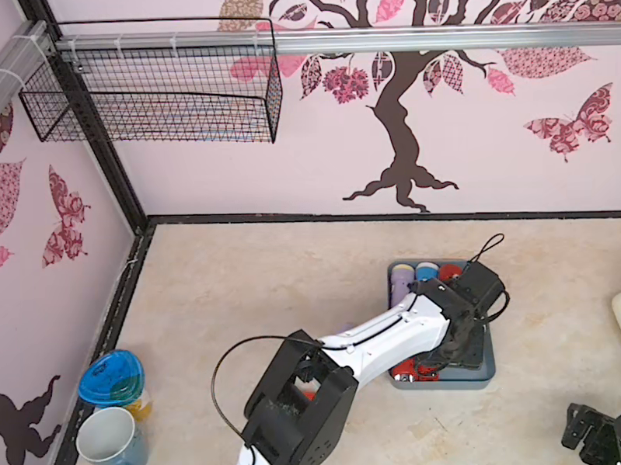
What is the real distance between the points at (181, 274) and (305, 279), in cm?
25.4
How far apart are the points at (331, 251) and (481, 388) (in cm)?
42.5
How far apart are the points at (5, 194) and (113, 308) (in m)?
0.36
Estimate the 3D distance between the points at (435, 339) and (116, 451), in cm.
49.1
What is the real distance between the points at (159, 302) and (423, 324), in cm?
64.7
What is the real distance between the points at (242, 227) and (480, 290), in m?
0.65
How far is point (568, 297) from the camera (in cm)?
111.2
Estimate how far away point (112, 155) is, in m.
1.11
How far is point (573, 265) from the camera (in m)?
1.16
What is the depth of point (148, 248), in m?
1.20
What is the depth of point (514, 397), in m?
0.96
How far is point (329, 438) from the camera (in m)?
0.59
